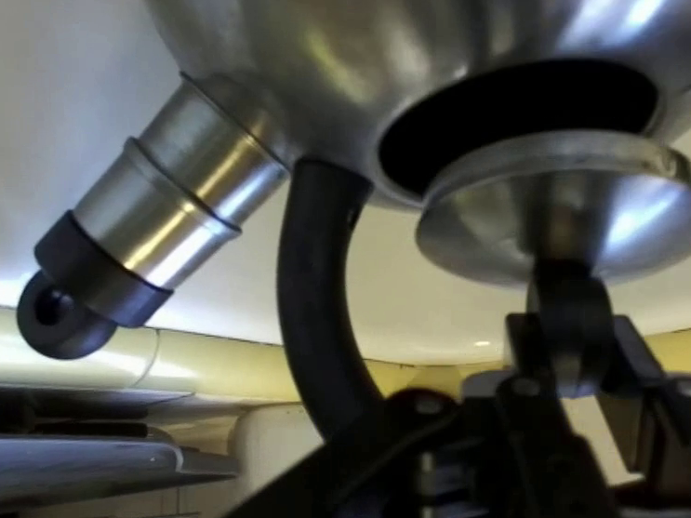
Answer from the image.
Question: Find the distance between the point at <186, 232> and the camera.
[A] 20 centimeters
[B] 14 centimeters
Answer: A

Question: farther from camera: the point at <99, 276> than the point at <183, 416>?
[A] No
[B] Yes
Answer: A

Question: what is distance of the point at <336, 503> to the camera
[A] 9 centimeters
[B] 6 centimeters
Answer: A

Question: The point at <156, 194> or the point at <200, 351>: which one is farther away from the camera?
[A] the point at <156, 194>
[B] the point at <200, 351>
Answer: B

Question: How far away from the viewer does the point at <471, 351> sit?
[A] 37 centimeters
[B] 71 centimeters
Answer: A

Question: How far would I have to move to get from the point at <471, 351> to the point at <200, 351> in a straight line?
[A] 27 centimeters
[B] 9 centimeters
[C] 15 centimeters
Answer: C

Question: Now find how far the point at <183, 416> is from the point at <336, 503>.
[A] 50 centimeters
[B] 26 centimeters
[C] 13 centimeters
Answer: B

